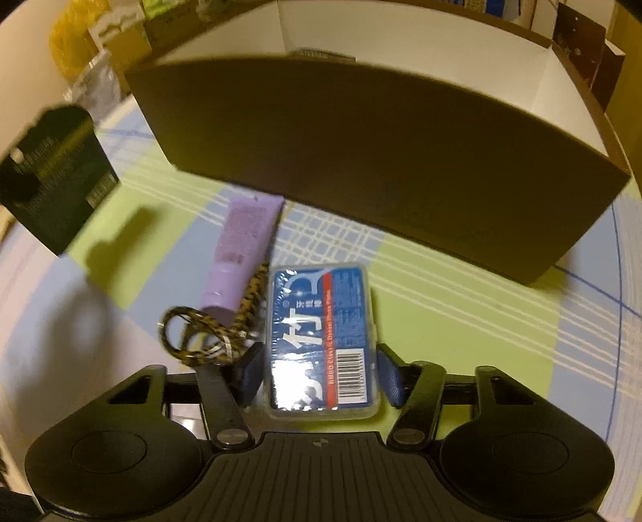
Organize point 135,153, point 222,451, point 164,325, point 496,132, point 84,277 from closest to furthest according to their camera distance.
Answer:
point 222,451
point 496,132
point 164,325
point 84,277
point 135,153

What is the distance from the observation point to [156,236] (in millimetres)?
220

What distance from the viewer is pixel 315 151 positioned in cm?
16.7

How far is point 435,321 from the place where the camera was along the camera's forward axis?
0.172 meters

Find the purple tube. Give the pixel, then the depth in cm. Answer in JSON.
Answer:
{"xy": [241, 249], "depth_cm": 18.1}

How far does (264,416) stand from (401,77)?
0.551 ft

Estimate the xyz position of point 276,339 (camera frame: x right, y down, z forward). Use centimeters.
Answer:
(-1.9, 2.6, 12.5)

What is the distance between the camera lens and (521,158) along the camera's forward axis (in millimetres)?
105

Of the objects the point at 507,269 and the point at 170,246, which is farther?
the point at 170,246

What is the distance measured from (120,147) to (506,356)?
455 millimetres

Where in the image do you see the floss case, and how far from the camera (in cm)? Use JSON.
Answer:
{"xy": [321, 337], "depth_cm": 12.4}

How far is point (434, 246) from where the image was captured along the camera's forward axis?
196 millimetres

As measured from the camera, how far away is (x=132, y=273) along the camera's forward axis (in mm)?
205

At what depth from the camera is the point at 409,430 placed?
0.194 ft

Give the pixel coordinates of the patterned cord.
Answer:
(216, 333)

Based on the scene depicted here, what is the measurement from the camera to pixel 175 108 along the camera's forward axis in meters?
0.177

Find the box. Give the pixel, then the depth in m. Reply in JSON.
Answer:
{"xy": [380, 160], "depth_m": 0.151}

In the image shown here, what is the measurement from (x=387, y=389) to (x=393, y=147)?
11.4 cm

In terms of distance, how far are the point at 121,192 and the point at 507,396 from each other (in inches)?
13.52

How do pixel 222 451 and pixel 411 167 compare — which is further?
pixel 411 167

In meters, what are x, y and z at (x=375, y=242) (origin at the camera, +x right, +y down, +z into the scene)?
(0.038, -0.023, 0.202)
